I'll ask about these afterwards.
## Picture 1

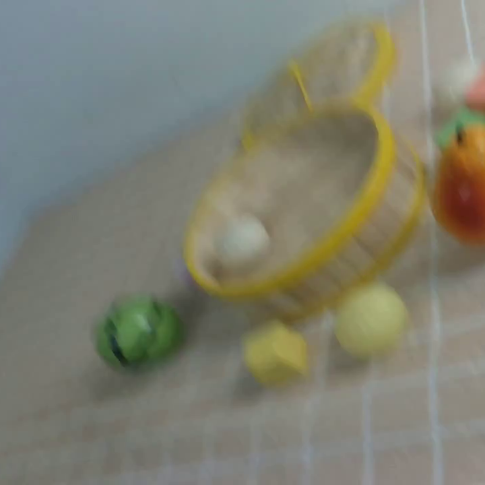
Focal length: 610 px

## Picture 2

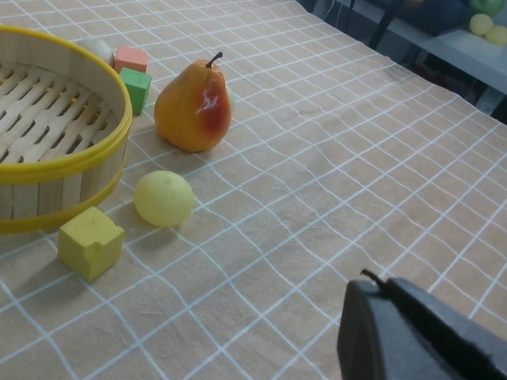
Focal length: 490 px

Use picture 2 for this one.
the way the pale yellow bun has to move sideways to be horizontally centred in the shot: right.
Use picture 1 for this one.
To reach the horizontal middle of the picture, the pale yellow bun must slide left.
